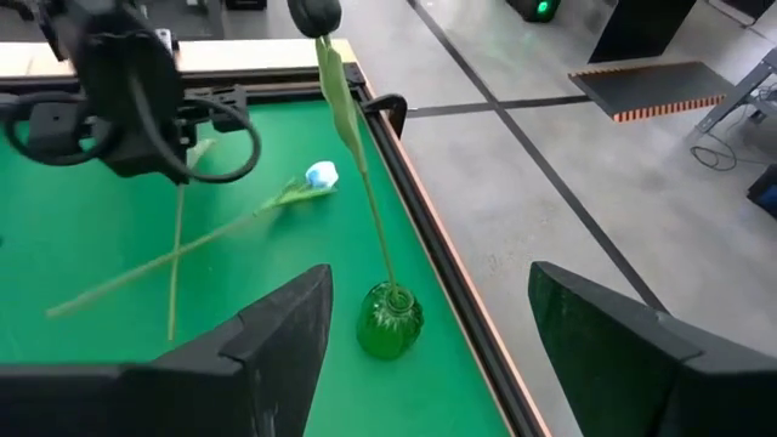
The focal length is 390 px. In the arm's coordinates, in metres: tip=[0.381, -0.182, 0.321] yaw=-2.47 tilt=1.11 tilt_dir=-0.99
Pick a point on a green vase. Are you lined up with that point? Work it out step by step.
Green vase: pixel (389, 321)
Where the gripper would land if lowered vertically: below the picture
Offset right in the picture ≈ 0.037 m
Offset up in the picture ≈ 0.122 m
Picture right, in the arm's axes = (cos(yaw), sin(yaw)) = (cos(-2.47), sin(-2.47)) = (-0.783, -0.622)
Picture up, in the arm's axes = (-sin(yaw), cos(yaw)) = (0.622, -0.783)
Move = offset right × picture right + offset up × picture up = 0.037 × (-0.783, -0.622) + 0.122 × (0.622, -0.783) = (0.047, -0.119) m
Goal = tip + move = (0.381, -0.182) + (0.047, -0.119) = (0.428, -0.301) m
Distance to move = √(0.047² + (-0.119)²) = 0.128 m
Lined up (within 0.02 m)? 0.128 ≥ 0.02, so no
